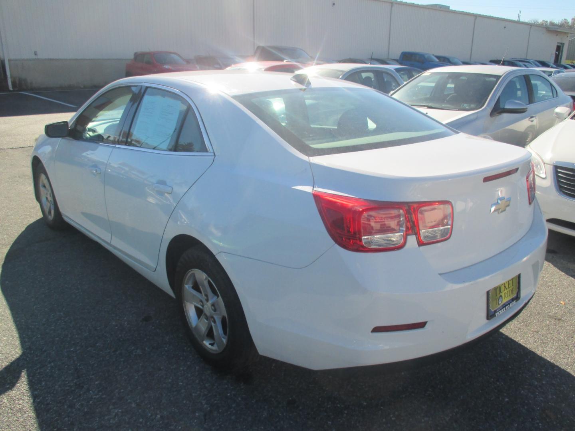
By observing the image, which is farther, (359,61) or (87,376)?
(359,61)

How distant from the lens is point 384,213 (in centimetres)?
204

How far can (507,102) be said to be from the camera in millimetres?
6262

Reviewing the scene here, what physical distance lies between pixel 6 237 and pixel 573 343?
4856 mm

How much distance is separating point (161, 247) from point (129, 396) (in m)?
0.86

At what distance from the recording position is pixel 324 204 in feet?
6.91

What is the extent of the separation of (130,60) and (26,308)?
70.8ft

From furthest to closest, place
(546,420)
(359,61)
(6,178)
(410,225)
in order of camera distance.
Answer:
1. (359,61)
2. (6,178)
3. (546,420)
4. (410,225)

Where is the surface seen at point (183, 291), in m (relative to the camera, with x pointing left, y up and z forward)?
(0.61, -0.45, 2.90)

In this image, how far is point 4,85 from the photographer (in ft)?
66.3

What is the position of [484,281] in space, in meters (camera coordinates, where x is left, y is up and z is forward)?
(-0.89, -0.30, 2.22)

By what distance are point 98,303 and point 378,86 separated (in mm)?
7189

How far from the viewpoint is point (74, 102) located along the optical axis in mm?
17141

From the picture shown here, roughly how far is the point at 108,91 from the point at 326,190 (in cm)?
260

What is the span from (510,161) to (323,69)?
7278mm

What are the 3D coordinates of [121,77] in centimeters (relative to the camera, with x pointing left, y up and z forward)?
(775, 646, 2305)

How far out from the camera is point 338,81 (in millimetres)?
3590

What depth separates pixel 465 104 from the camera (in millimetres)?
6629

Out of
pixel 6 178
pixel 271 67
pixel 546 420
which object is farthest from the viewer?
pixel 271 67

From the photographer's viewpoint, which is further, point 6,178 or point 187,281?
point 6,178

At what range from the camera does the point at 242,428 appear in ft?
7.80

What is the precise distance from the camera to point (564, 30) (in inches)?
1879

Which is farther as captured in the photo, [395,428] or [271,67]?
[271,67]
